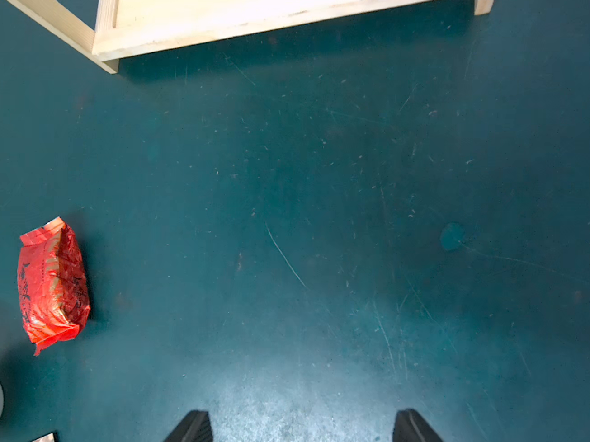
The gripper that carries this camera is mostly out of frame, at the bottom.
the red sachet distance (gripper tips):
0.248 meters.
